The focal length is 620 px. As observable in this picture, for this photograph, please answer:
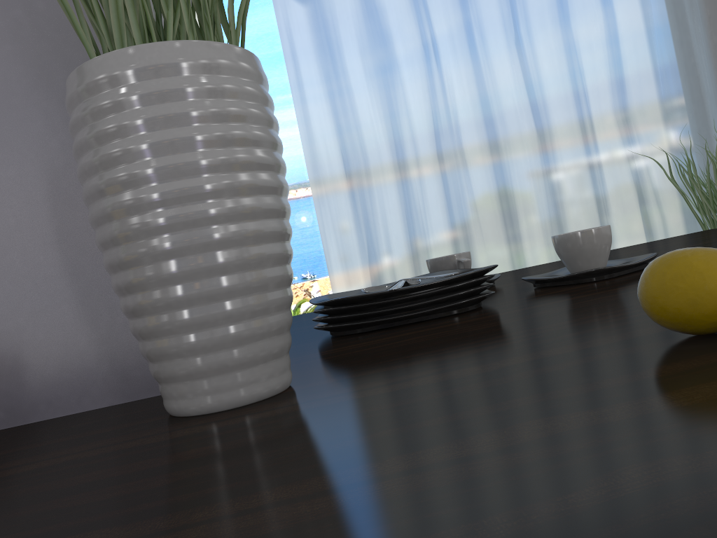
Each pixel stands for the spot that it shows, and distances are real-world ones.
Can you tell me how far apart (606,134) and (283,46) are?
6.45 feet

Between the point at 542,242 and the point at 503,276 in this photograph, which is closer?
the point at 503,276

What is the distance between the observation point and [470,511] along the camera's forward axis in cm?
19

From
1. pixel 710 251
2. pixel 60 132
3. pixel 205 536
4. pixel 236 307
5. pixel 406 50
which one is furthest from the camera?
pixel 406 50

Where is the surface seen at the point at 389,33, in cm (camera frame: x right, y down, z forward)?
(18, -137, 362)

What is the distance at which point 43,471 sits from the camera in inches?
13.9

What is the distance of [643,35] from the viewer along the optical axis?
370 cm

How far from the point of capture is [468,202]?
363 cm

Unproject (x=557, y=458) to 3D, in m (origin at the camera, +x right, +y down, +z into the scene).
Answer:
(0.07, 0.07, 0.21)

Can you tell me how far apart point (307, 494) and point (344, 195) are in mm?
3326

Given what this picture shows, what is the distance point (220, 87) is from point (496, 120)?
345 centimetres

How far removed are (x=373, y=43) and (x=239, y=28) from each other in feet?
10.8

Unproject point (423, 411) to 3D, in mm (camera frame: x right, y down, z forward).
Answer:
(33, 72, 314)

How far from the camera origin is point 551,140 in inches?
145

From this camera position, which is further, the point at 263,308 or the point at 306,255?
the point at 306,255

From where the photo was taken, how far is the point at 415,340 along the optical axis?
0.58 metres

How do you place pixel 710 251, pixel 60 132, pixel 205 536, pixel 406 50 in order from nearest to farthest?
pixel 205 536, pixel 710 251, pixel 60 132, pixel 406 50

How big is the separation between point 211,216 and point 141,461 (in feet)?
0.51

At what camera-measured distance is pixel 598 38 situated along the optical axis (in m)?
3.66

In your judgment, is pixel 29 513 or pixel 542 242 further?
pixel 542 242

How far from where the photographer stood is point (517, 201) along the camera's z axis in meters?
3.66

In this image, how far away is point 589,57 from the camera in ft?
12.1

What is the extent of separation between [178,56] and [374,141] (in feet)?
10.6
